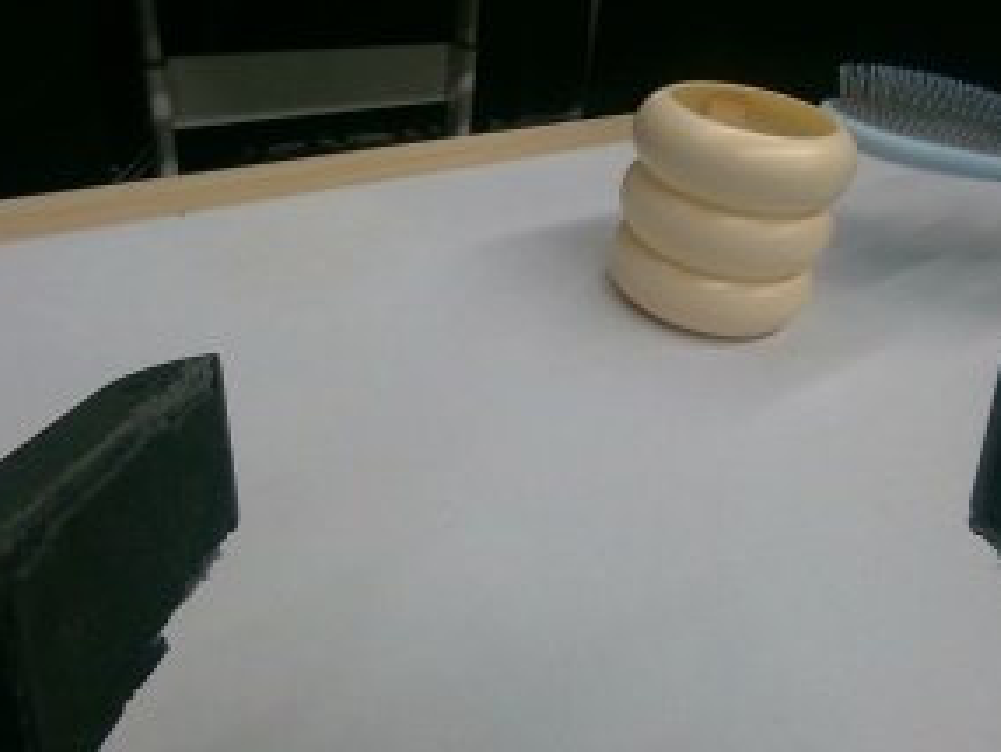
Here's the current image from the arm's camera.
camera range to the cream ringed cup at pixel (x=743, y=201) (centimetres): 32
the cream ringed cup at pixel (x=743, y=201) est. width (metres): 0.10
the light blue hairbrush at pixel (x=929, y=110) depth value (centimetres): 41
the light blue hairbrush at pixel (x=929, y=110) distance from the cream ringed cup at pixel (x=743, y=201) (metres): 0.17
